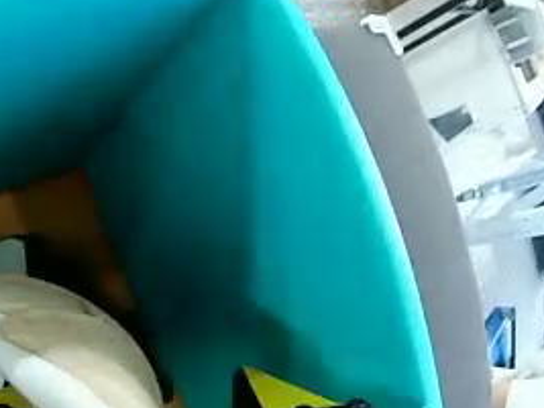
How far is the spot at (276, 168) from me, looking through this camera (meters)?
It's about 0.092 meters away.
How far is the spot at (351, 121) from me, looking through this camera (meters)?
It's about 0.078 meters away.
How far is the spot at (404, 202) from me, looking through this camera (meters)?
It's about 0.333 meters away.
